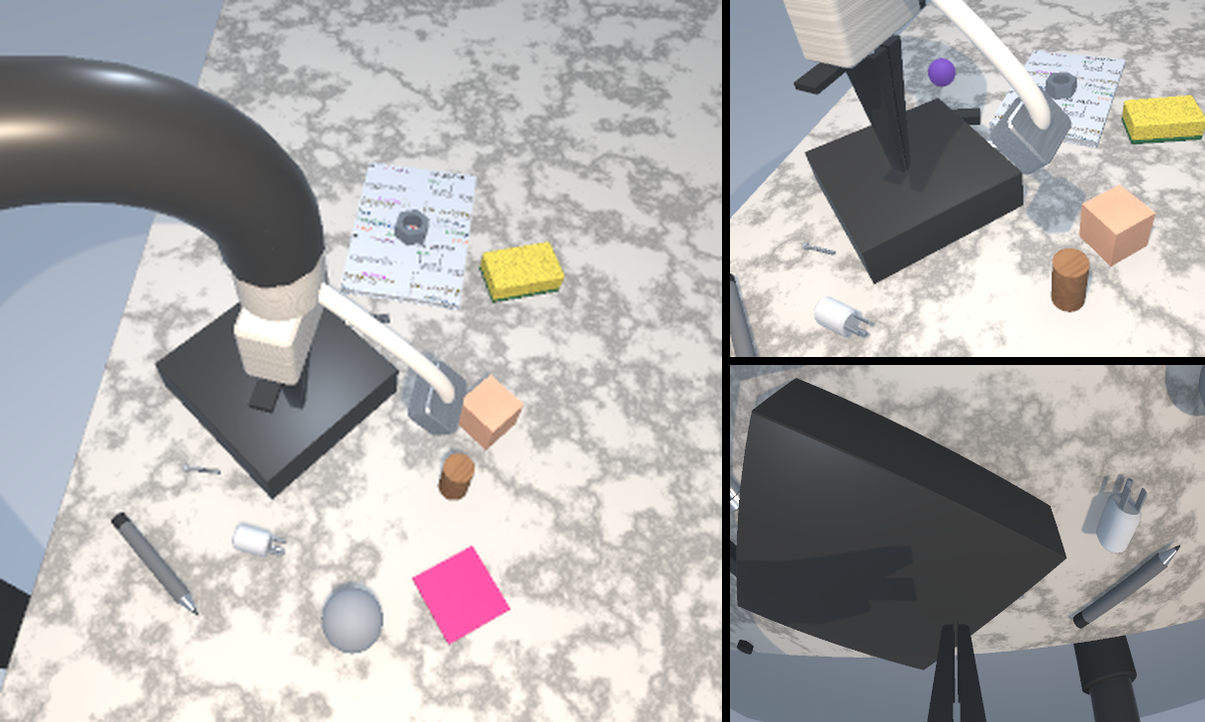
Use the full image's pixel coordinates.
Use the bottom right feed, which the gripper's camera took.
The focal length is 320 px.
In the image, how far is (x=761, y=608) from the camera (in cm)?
22.2

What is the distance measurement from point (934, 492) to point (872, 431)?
48 millimetres

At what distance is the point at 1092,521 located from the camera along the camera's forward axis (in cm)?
22.9

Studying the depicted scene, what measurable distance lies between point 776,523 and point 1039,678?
2.368 metres

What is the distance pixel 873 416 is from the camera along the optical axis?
0.542ft

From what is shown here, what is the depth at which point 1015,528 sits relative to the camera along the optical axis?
170 millimetres

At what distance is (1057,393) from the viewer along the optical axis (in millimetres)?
163

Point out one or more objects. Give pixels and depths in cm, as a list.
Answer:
- gear [745,647]: 37.3 cm
- box [877,530]: 16.5 cm
- plug [1120,518]: 19.4 cm
- marker [1125,588]: 27.0 cm

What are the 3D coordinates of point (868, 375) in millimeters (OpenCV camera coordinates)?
(-53, -91, 153)

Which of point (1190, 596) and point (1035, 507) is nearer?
point (1035, 507)

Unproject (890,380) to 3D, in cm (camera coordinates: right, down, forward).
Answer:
(-4.2, -8.9, 15.6)

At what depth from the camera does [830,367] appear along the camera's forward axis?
5.82 inches

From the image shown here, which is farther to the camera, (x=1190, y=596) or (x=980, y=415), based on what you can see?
(x=1190, y=596)

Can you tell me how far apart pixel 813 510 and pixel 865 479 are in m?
0.037

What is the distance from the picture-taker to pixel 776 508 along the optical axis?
0.499ft

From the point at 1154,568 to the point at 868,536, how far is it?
233 mm

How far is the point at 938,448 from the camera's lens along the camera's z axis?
0.591 ft

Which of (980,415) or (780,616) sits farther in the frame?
(780,616)
